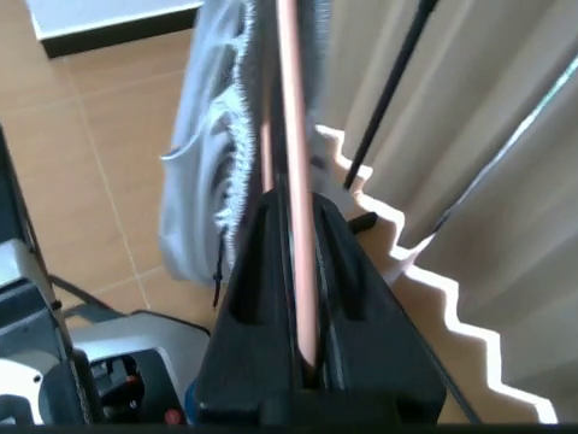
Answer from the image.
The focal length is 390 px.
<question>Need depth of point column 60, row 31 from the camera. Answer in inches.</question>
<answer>61.6 in</answer>
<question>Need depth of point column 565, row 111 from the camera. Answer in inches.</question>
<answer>25.4 in</answer>
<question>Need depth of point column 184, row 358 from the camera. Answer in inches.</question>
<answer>29.7 in</answer>
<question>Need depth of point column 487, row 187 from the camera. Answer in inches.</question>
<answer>33.0 in</answer>
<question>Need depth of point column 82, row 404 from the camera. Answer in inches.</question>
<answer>13.6 in</answer>
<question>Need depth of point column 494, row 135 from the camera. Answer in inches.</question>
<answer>30.4 in</answer>
